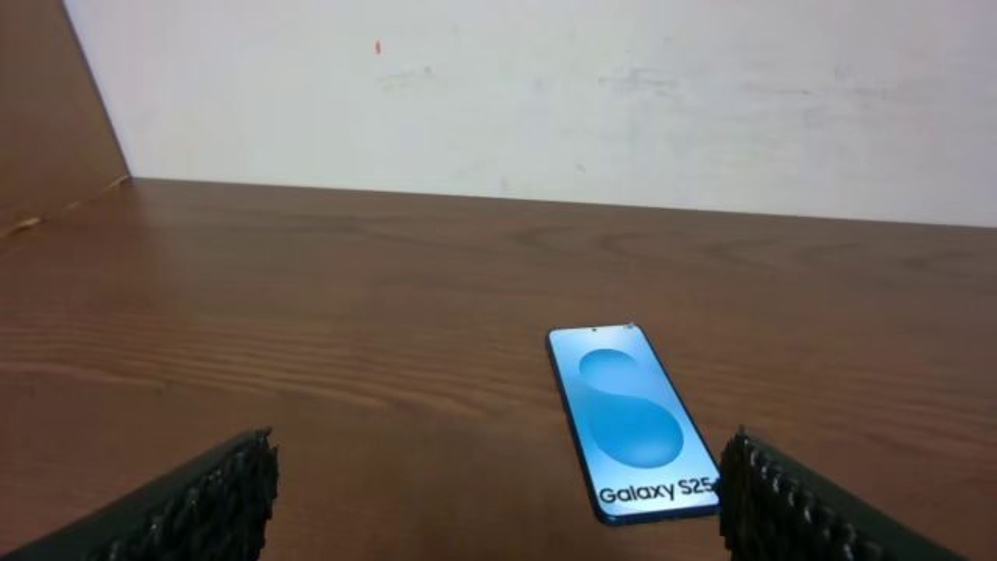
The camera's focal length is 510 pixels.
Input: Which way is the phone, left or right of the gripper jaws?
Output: Should be right.
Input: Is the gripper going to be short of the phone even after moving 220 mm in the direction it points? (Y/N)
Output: N
